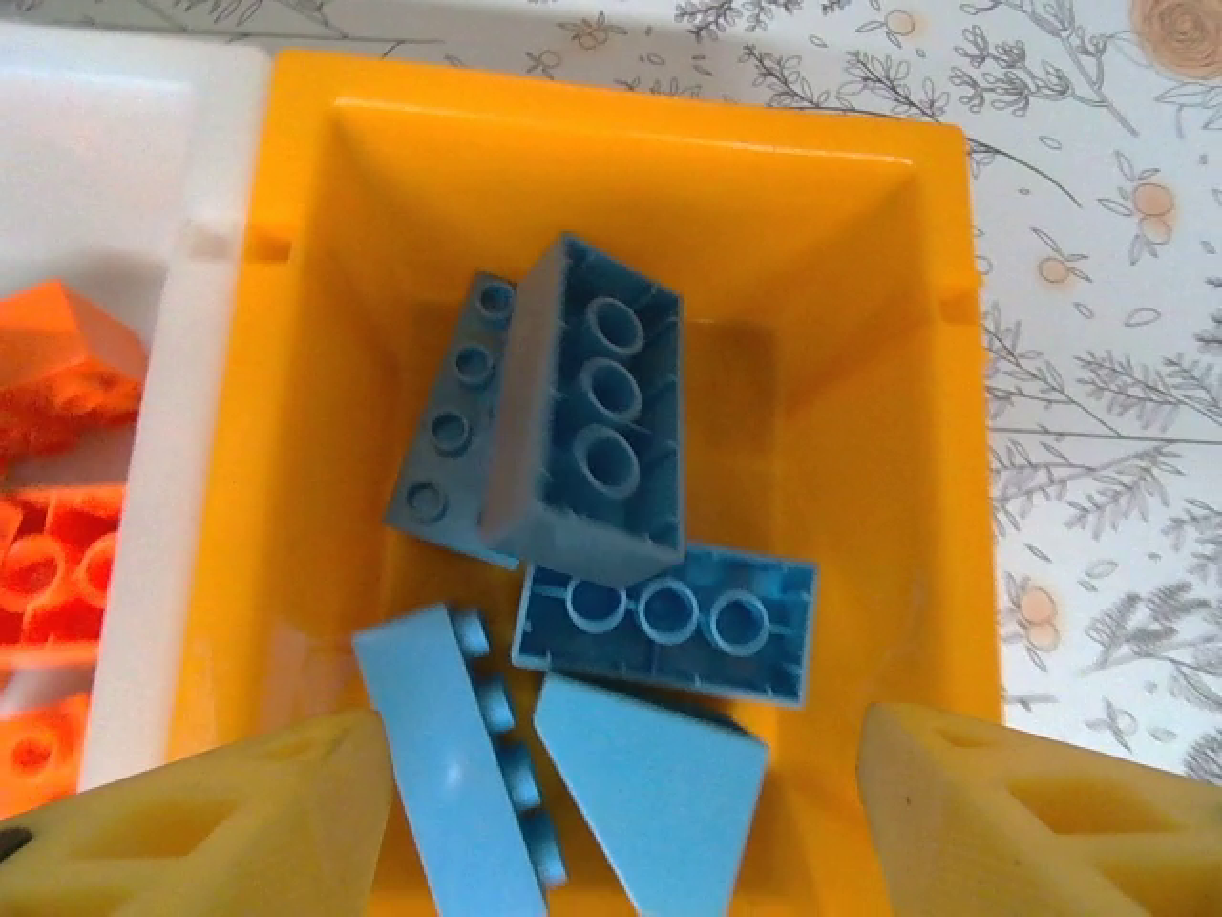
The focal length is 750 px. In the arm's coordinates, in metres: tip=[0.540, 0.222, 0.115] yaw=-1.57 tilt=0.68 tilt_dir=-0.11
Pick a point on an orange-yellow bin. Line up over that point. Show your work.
Orange-yellow bin: pixel (841, 230)
Going straight down, the gripper lands at: (598, 703)
Gap right in the picture ≈ 0.047 m
Gap up in the picture ≈ 0.089 m
Picture right, in the arm's axes = (cos(yaw), sin(yaw)) = (cos(-1.57), sin(-1.57)) = (0.001, -1.000)
Picture up, in the arm's axes = (-sin(yaw), cos(yaw)) = (1.000, 0.001)
Move = gap right * picture right + gap up * picture up = 0.047 * (0.001, -1.000) + 0.089 * (1.000, 0.001) = (0.089, -0.047) m
New position = tip + move = (0.540, 0.222) + (0.089, -0.047) = (0.629, 0.175) m
Distance to move = sqrt(0.089^2 + (-0.047)^2) = 0.101 m
Lined up already (within 0.02 m)? 0.101 >= 0.02, so no
